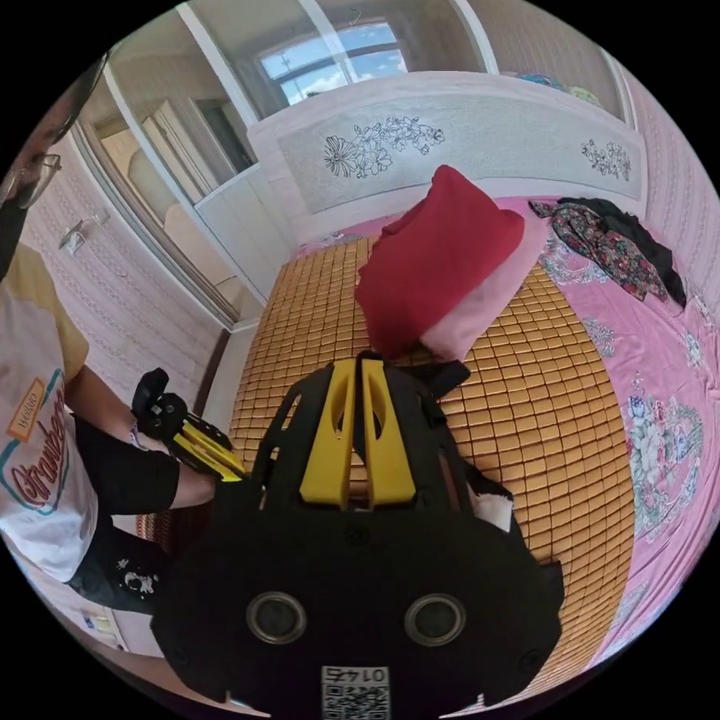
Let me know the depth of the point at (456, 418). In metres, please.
0.33
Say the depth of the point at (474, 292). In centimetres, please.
32
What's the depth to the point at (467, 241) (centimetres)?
28
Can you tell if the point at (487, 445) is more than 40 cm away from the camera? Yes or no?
no
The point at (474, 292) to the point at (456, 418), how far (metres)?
0.20
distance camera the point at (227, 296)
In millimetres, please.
1520
